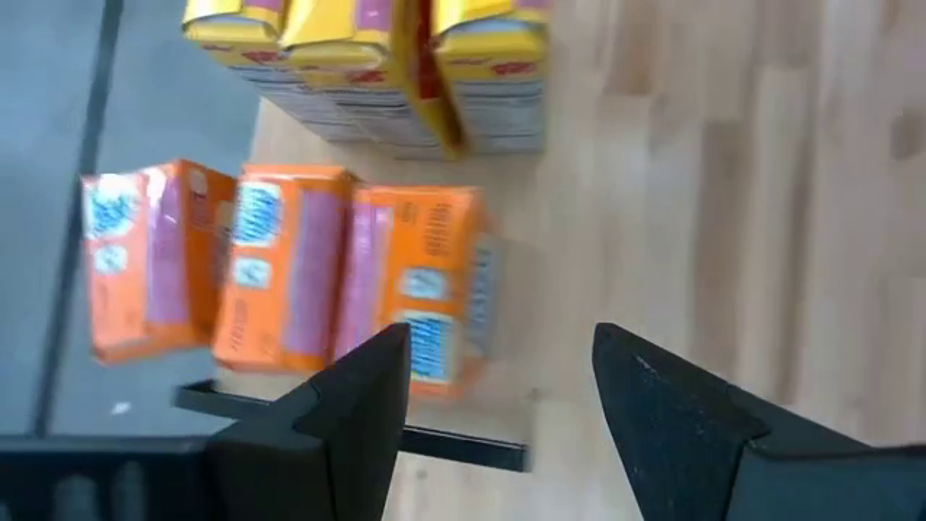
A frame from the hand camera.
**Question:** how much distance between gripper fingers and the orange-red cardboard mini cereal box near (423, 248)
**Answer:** About 2.3 inches.

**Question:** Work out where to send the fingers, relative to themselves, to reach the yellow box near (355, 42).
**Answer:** Left: 2.0 inches, then up: 2.9 inches, then forward: 3.4 inches.

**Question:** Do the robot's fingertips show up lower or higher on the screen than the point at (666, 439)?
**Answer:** Higher.

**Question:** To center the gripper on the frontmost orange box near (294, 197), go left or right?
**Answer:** Left.

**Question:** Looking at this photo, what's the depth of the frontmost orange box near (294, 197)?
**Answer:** About 6.4 inches.

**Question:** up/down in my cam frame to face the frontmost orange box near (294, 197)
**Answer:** Up.

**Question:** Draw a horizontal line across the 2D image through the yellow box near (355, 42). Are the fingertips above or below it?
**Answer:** Below.

